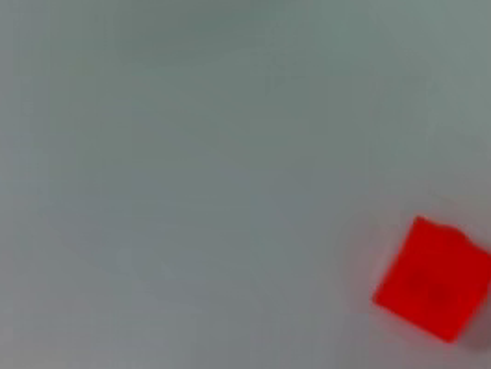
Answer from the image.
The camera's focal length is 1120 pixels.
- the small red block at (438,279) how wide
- about 1.7 cm
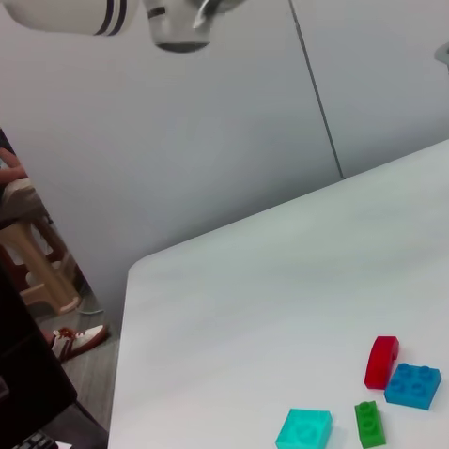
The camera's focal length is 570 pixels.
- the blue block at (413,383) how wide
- about 3.4 cm
